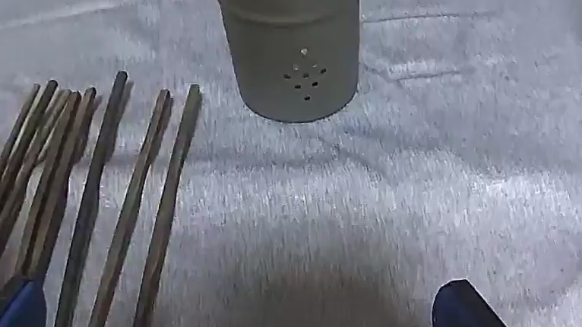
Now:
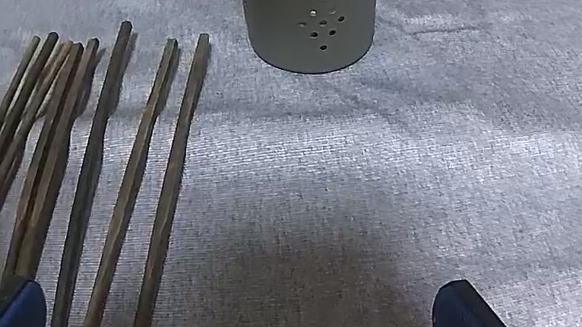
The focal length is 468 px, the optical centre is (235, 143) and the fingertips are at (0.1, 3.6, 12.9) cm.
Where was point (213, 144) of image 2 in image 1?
[202, 192]
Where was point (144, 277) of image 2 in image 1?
[136, 316]
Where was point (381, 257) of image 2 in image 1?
[358, 301]
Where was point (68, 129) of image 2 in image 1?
[66, 175]
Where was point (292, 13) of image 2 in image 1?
[276, 67]
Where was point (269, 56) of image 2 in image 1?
[256, 106]
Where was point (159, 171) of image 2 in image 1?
[151, 217]
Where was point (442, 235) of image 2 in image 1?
[417, 279]
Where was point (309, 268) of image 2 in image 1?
[290, 313]
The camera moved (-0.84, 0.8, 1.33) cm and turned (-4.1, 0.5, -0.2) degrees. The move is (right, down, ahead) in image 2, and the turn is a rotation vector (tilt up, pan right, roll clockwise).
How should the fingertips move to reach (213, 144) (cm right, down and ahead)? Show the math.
Match in image 1: (202, 192)
Lens distortion: small
With the camera's turn undone = (202, 192) rotated by (4.1, -0.5, 0.2) degrees = (198, 158)
Shift in x = 198 − 213 = -15 px
Pixels from centre = 198 − 235 = -37 px
Depth = (focal length × move right − pixels from centre × move ahead) ÷ shift = (468 × (-0.84) − (-37) × 1.33) ÷ (-15) = (-393.12 − (-49.21)) ÷ (-15) = -343.91 ÷ (-15) = 22.9 cm
Right of the camera = (x − centre x) × depth ÷ focal length = (213 − 235) × 22.9 ÷ 468 = -1.1 cm
Down from the camera = (y − centre y) × depth ÷ focal length = (144 − 143) × 22.9 ÷ 468 = 0.0 cm
From the fingertips = (right, down, depth) − fingertips = (-1.1, 0.0, 22.9) − (0.1, 3.6, 12.9) = (-1.2, -3.6, 10.0) cm
Would closing now pinch that exact spot? no
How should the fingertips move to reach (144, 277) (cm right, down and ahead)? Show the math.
Match in image 1: (136, 316)
Lens distortion: too large to triangulate
Estimated depth ≈ 18.9 cm
Right of the camera ≈ -3.8 cm
Down from the camera ≈ 5.7 cm
From the fingertips = (right, down, depth) − fingertips = (-3.8, 5.7, 18.9) − (0.1, 3.6, 12.9) = (-3.9, 2.1, 6.0) cm
Would closing now pinch that exact spot? no
